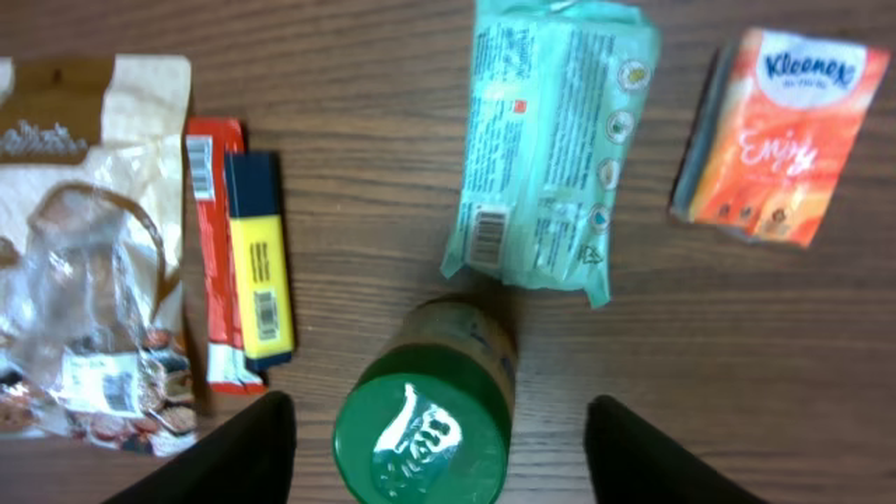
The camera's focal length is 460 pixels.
Operator: For a grab at the centre of this view, which way should the robot correct to get the orange packet at pixel (x=794, y=83), left or right? Format: JSON
Robot: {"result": "right"}
Operator: For someone standing behind the camera and looking the same way, is the orange packet at pixel (x=794, y=83) to their left or right? Format: JSON
Robot: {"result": "right"}
